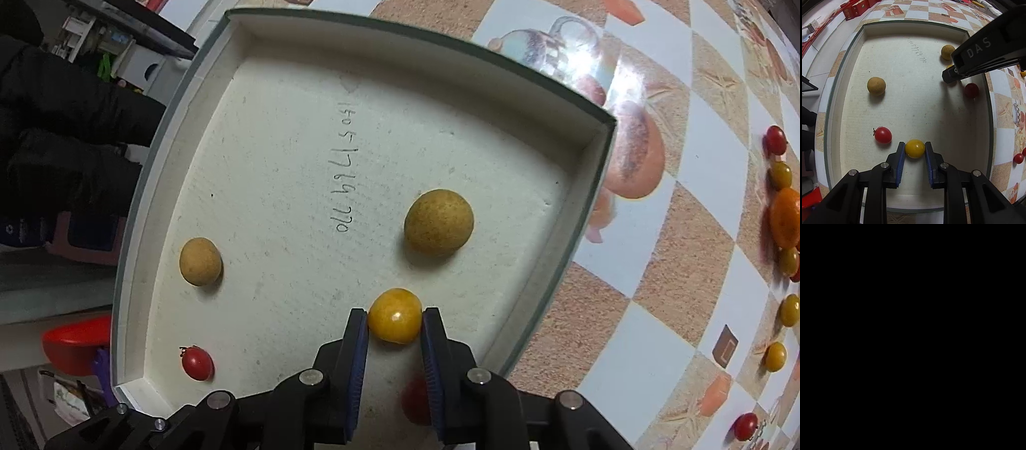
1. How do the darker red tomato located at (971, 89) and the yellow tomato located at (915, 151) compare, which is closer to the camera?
The yellow tomato
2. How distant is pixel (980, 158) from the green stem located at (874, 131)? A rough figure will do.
14 cm
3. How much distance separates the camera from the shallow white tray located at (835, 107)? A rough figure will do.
11 cm
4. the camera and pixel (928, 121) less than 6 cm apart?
Nope
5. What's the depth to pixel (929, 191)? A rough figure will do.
11 cm
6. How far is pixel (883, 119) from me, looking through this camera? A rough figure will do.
13 cm
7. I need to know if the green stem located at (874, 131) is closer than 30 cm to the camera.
Yep
